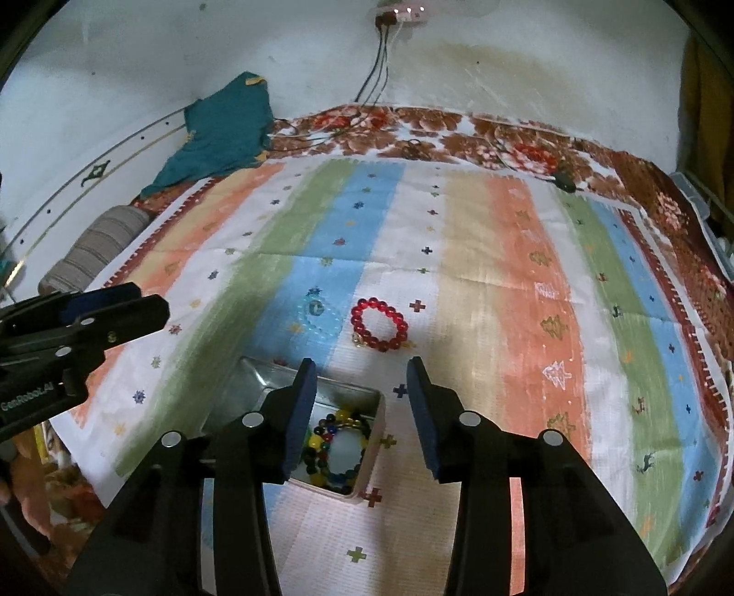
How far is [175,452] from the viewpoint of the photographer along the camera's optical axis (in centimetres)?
5.5

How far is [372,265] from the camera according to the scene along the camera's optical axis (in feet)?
1.32

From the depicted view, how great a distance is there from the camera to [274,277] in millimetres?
405

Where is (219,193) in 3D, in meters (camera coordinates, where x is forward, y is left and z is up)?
(0.637, 0.389, 0.280)

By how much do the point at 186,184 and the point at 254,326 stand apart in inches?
27.18

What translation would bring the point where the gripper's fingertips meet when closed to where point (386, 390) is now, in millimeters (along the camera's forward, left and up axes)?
(153, -20, -58)

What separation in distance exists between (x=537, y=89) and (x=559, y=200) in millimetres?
476

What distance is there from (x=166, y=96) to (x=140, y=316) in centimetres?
132.1

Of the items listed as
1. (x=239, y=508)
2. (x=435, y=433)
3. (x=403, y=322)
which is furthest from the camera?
(x=403, y=322)

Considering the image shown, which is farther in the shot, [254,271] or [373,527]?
[254,271]

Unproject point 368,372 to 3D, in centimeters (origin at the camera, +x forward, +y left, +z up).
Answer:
(29.7, -0.3, -7.9)

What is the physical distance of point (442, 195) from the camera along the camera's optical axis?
53.1 centimetres

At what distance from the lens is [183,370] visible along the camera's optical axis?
0.985ft

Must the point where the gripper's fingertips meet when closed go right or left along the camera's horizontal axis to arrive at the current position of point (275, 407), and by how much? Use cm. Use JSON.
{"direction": "left", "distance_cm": 3.0}

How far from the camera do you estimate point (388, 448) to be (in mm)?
238

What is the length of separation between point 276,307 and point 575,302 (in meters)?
0.43

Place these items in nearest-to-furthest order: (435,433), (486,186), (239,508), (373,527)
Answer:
1. (239,508)
2. (435,433)
3. (373,527)
4. (486,186)

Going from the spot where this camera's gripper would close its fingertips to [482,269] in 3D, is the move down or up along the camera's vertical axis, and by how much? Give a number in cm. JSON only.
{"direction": "up", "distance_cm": 7.9}

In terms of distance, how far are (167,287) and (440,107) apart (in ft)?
3.08

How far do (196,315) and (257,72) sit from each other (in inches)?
41.02

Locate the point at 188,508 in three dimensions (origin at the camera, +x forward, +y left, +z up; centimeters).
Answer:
(4.3, 4.2, -5.0)

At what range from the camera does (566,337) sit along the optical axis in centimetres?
29.6

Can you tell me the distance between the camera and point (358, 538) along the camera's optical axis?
0.17 meters

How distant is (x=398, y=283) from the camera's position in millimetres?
375

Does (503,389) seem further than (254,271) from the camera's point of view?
No

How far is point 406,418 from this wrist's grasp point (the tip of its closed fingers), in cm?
15.7

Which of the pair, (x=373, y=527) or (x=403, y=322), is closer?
(x=373, y=527)
